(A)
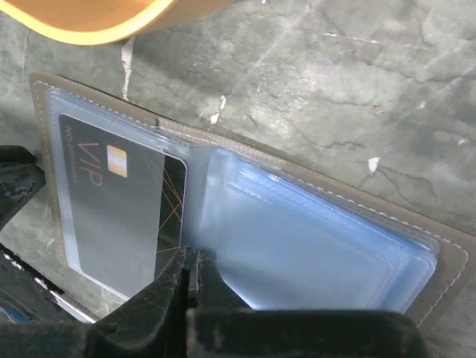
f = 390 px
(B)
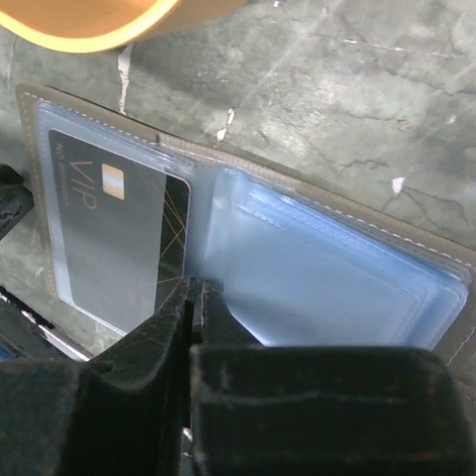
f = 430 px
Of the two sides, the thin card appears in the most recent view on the left.
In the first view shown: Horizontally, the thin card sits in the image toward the left.
